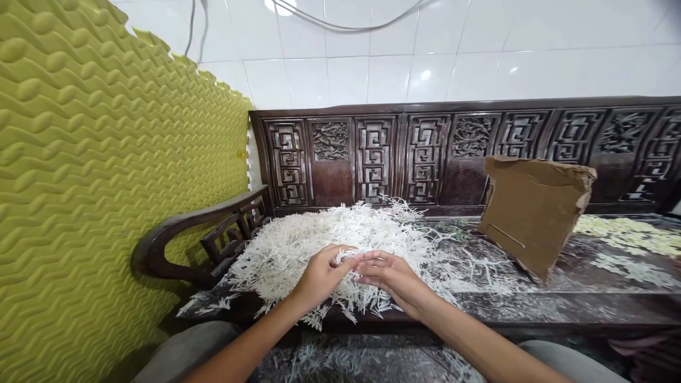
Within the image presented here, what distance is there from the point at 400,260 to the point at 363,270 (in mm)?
69

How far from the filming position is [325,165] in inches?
28.69

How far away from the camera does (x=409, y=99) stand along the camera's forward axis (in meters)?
1.854

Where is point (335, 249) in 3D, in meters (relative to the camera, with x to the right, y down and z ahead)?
(-0.006, 0.130, 0.291)

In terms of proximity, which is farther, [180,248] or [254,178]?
[254,178]

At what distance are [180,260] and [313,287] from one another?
477 millimetres

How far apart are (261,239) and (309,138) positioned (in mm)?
567

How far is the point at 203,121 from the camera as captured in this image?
1.383 feet

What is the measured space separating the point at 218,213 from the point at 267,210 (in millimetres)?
333

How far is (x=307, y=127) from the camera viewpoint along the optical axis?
68.4cm

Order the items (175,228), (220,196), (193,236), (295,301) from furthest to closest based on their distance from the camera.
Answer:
(220,196) > (193,236) > (175,228) > (295,301)

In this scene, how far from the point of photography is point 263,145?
28.41 inches

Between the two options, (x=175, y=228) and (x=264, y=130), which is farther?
(x=264, y=130)

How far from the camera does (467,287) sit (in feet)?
1.392

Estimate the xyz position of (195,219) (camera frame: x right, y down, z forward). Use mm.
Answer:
(-346, 84, 402)

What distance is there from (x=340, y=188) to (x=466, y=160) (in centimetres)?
57.2

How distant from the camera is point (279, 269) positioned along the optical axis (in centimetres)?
46.4

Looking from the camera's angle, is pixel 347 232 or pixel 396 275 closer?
pixel 396 275

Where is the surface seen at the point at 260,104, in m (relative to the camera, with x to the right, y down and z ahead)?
(-0.318, -0.476, 0.676)

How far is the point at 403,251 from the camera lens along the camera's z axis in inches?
19.46

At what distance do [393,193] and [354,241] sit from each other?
14.47 inches

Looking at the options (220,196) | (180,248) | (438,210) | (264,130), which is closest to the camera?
(180,248)

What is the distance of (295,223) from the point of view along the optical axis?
2.303 feet
